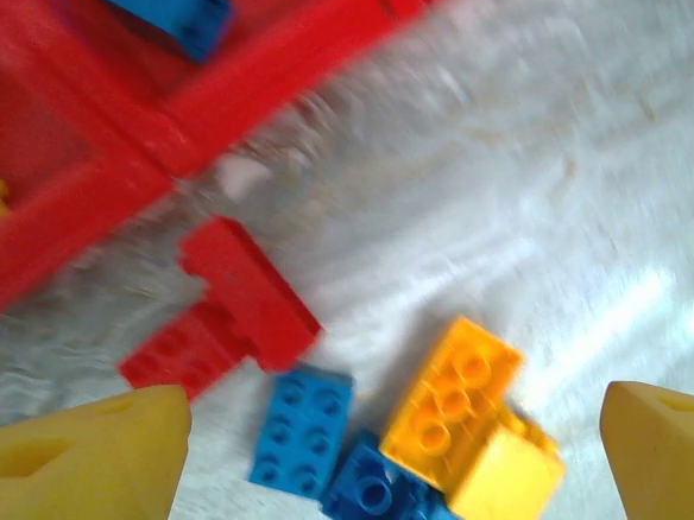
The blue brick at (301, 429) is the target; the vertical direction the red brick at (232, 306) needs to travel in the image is down.
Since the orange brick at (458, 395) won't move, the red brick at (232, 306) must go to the right in the image to meet it.
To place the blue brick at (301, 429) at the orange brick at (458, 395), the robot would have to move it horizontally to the right in the image.
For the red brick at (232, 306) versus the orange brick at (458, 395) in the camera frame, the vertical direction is up.
